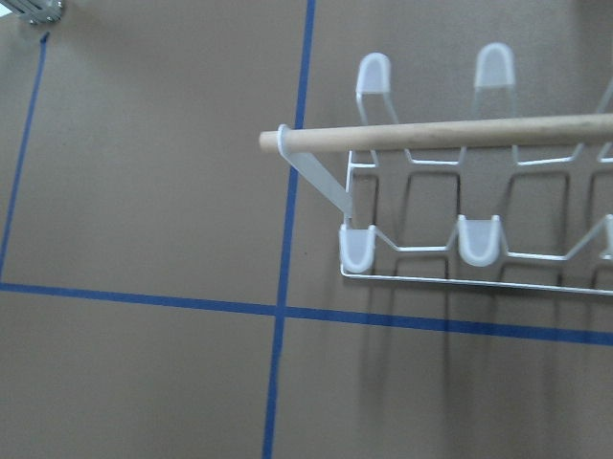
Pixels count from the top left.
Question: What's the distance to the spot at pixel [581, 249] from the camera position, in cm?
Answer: Approximately 35.0 centimeters

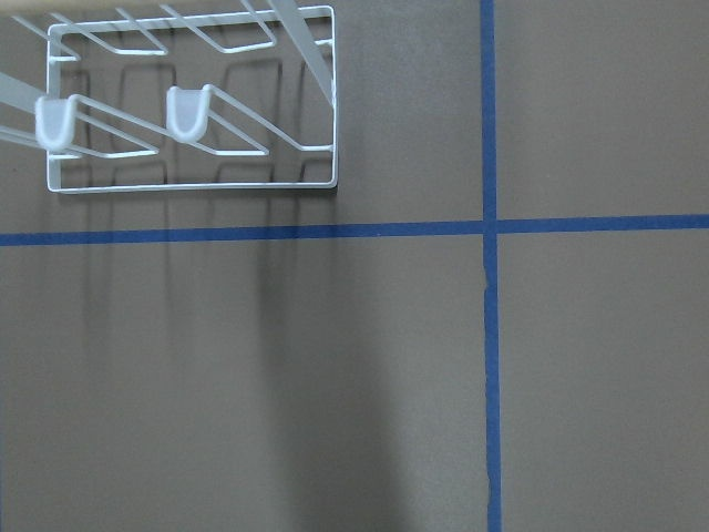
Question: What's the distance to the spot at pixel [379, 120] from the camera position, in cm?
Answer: Approximately 38.3 centimeters

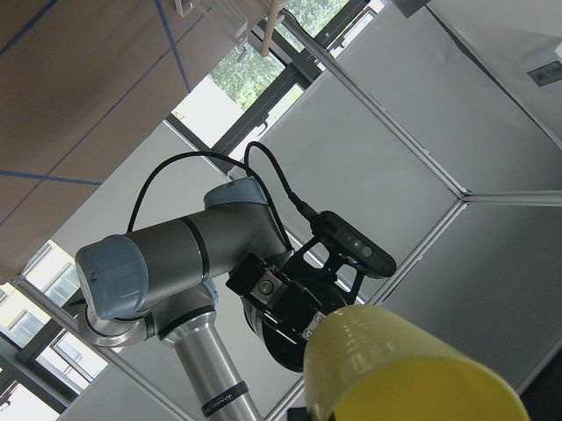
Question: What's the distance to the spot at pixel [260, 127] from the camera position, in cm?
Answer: Approximately 274.9 centimeters

